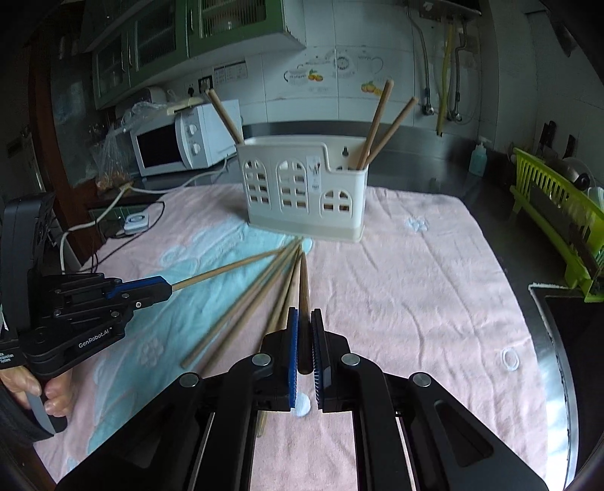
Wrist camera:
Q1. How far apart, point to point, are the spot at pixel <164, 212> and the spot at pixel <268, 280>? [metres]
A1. 0.372 metres

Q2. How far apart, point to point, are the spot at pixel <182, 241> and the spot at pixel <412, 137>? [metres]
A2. 0.960 metres

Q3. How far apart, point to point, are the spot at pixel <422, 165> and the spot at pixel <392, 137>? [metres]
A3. 0.233 metres

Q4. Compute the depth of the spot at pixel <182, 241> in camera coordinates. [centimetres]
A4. 37.2 centimetres

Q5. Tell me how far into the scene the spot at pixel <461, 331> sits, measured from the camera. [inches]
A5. 7.8 inches

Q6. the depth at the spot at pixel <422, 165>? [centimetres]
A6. 72.0 centimetres

